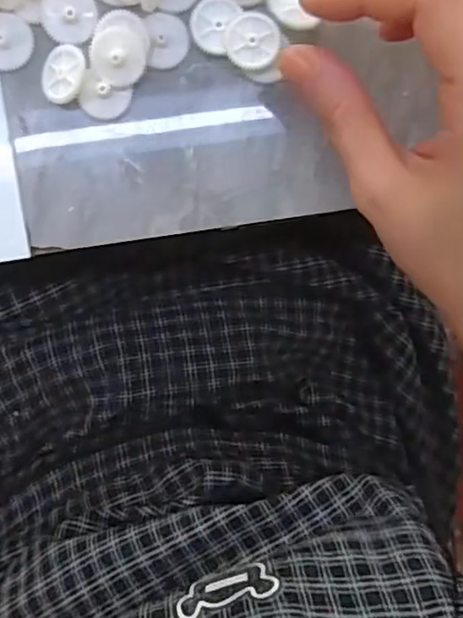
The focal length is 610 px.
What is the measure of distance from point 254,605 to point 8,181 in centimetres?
18.7

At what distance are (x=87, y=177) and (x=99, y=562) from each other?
0.180 metres

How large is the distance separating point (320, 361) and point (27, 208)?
0.231 meters

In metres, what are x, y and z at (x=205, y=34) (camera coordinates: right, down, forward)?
(-0.010, -0.107, 0.231)

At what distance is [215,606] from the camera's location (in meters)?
0.236

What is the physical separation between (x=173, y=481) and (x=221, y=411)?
0.065 meters

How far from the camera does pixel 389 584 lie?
9.37 inches

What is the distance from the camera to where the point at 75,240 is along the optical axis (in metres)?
0.249

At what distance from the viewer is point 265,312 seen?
383 millimetres

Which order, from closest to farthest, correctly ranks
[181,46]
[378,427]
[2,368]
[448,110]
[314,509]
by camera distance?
[448,110], [181,46], [314,509], [2,368], [378,427]

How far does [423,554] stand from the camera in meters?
0.250

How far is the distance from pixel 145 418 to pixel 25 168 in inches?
7.02

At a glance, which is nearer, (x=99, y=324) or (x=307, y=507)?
(x=307, y=507)

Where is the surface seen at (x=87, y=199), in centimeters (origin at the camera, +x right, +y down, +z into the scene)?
(-5.9, -4.5, 24.7)

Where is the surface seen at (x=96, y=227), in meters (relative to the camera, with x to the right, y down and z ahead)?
(-0.055, -0.033, 0.249)

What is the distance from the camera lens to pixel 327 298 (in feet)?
1.294

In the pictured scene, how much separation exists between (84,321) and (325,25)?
213 millimetres

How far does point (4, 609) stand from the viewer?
30.6 centimetres

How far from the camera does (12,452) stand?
36.8cm

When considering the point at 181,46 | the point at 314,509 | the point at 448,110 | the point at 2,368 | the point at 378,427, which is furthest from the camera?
the point at 378,427

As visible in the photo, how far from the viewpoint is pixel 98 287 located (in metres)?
0.356

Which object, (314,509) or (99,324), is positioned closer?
(314,509)

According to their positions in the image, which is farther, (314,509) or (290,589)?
(314,509)
